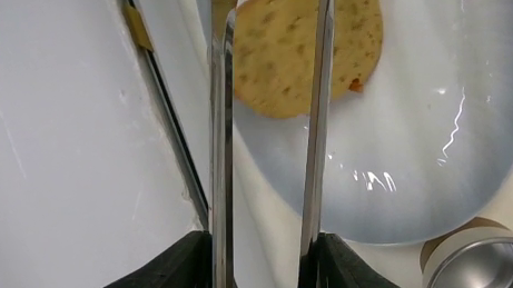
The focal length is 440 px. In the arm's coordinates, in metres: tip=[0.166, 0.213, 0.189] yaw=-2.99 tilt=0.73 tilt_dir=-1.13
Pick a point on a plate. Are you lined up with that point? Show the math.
Plate: at (424, 145)
Where the gripper would land, going straight down: (332, 173)
Gap right in the image ~ 0.061 m
Gap up in the image ~ 0.022 m
Image right, in the arm's axes = (cos(yaw), sin(yaw)) = (cos(-2.99), sin(-2.99)) = (-0.989, -0.151)
Image up, in the arm's axes = (-sin(yaw), cos(yaw)) = (0.151, -0.989)
Move = gap right * image right + gap up * image up = 0.061 * (-0.989, -0.151) + 0.022 * (0.151, -0.989) = (-0.057, -0.031) m
New position = tip + move = (0.166, 0.213) + (-0.057, -0.031) = (0.109, 0.182) m
Length of the move = sqrt((-0.057)**2 + (-0.031)**2) = 0.065 m
Lined up (within 0.02 m)? 0.065 >= 0.02, so no
